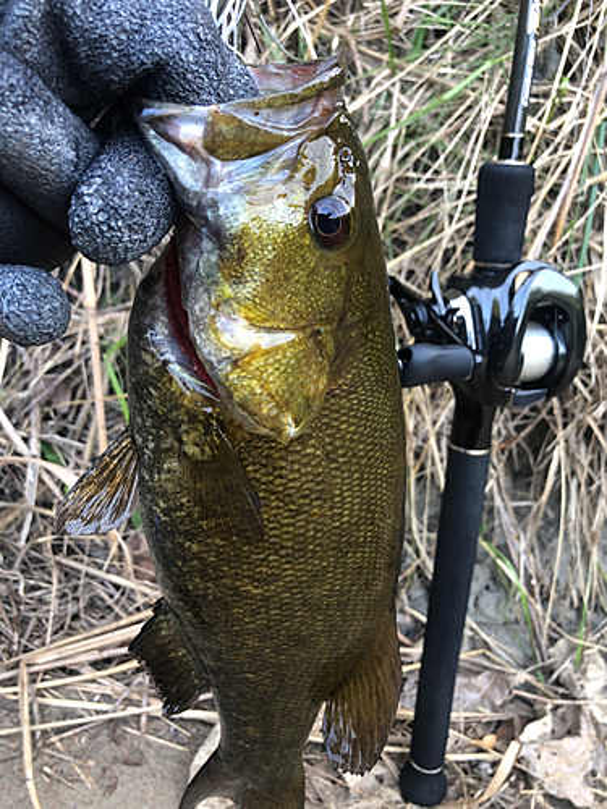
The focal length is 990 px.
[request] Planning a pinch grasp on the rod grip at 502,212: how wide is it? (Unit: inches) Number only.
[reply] 1.0
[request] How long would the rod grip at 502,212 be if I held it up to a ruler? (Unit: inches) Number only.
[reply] 2.1
